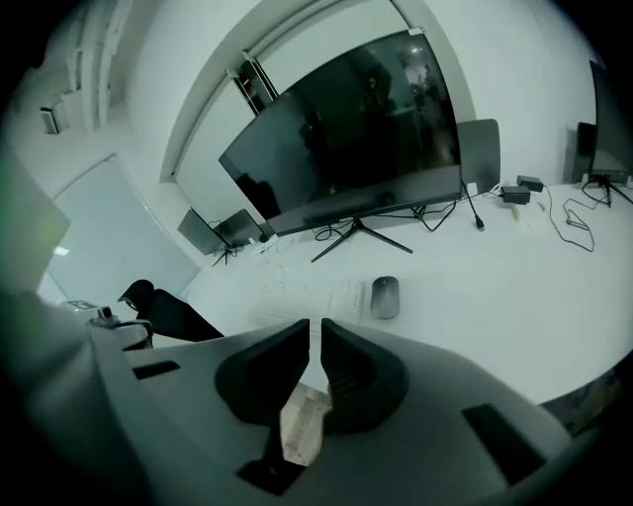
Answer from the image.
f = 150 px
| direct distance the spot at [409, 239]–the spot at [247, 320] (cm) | 57.4 |
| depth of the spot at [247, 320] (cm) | 45.4 |
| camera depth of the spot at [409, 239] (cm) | 38.5 |
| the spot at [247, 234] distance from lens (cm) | 96.7 |
